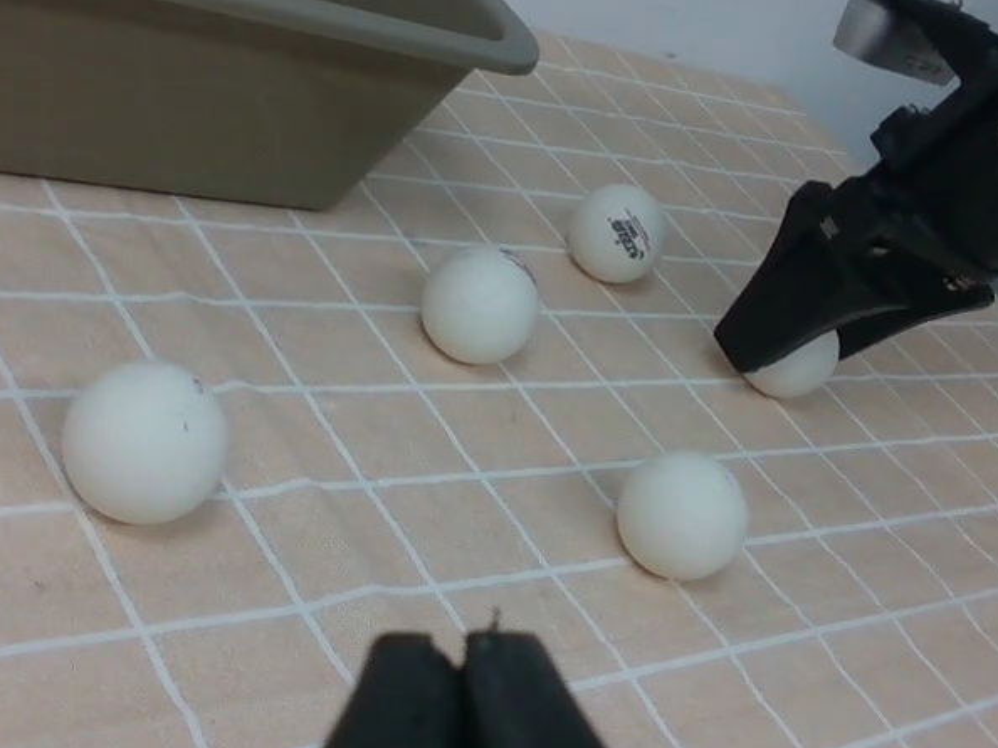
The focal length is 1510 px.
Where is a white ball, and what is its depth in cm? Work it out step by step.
Location: (143, 437)
Endpoints: (87, 502), (204, 385)
Span in pixels = √((204 - 87)² + (502 - 385)²) = 165 px
Real span ≈ 3.8 cm
Distance = focal length · real span / span in pixels = 1510 · 3.8 / 165 = 34.8 cm
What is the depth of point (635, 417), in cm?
54.0
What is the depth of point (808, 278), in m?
0.550
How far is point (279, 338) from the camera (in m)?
0.462
